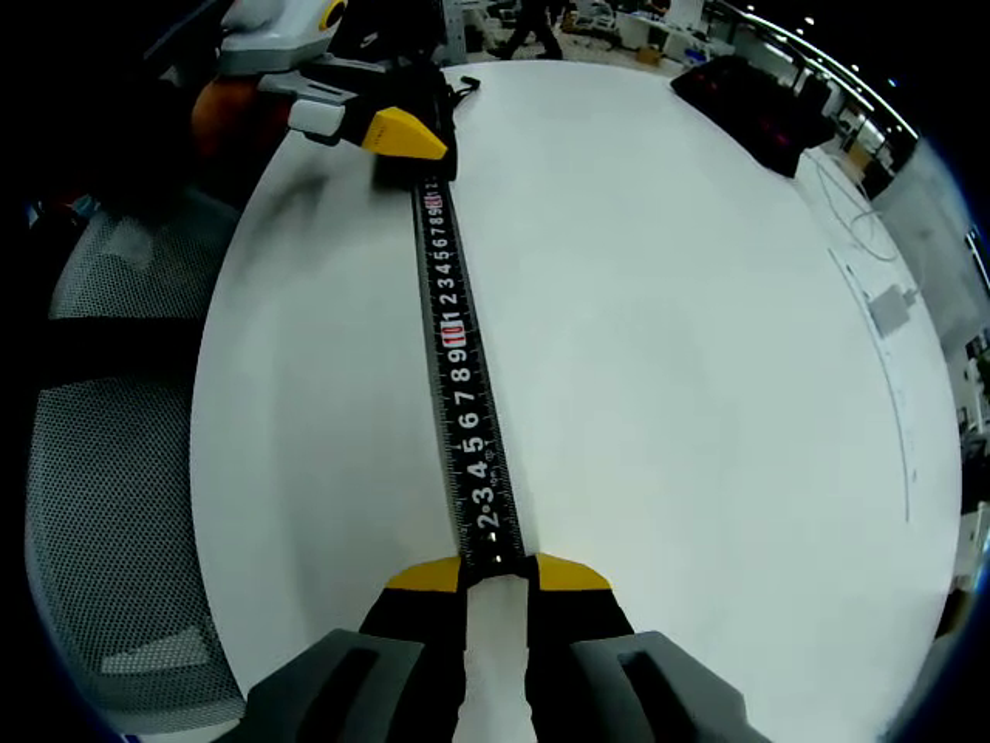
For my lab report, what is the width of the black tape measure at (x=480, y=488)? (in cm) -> about 2.2 centimeters
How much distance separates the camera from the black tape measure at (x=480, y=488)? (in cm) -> about 11.6 centimeters
